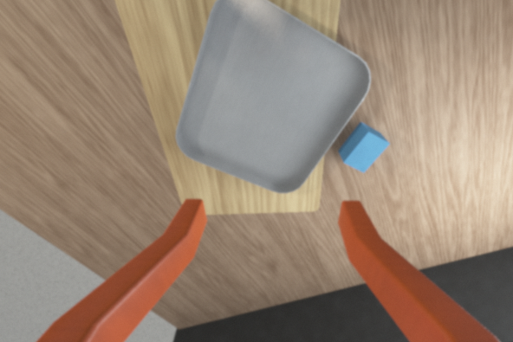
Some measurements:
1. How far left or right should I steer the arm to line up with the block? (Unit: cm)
right by 14.8
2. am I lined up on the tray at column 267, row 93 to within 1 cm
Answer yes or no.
No
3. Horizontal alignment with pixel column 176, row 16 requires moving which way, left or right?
left
